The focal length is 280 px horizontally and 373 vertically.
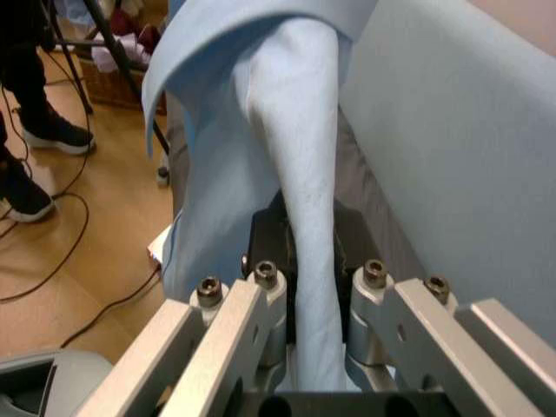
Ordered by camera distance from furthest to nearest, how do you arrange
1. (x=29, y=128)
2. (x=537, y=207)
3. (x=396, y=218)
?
(x=29, y=128)
(x=396, y=218)
(x=537, y=207)

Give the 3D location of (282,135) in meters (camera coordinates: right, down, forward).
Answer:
(0.003, -0.022, 0.114)

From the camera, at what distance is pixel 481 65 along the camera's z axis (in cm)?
58.3

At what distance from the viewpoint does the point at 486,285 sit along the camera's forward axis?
577 mm

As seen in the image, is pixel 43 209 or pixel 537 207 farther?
pixel 43 209

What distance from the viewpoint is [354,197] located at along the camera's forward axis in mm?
798

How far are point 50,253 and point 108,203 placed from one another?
21.9cm

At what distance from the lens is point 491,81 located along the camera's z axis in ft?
1.86

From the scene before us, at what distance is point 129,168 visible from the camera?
1.19 metres

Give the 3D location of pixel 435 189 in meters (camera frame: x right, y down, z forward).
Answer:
(0.387, -0.037, 0.688)

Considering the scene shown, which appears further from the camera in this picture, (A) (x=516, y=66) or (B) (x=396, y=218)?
(B) (x=396, y=218)

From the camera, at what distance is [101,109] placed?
1.34m

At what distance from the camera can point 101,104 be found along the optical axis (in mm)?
1355

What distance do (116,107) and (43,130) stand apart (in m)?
0.32

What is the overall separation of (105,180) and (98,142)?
0.594ft

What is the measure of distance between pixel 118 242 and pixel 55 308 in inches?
9.18

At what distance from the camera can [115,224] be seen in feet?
3.44

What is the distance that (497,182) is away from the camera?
0.56m

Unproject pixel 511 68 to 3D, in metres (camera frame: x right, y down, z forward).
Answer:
(0.456, -0.206, 0.549)

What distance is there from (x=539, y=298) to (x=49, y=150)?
1584 mm

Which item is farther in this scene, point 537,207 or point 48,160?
point 48,160

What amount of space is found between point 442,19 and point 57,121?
4.469ft

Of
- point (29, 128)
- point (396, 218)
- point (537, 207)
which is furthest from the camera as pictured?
point (29, 128)
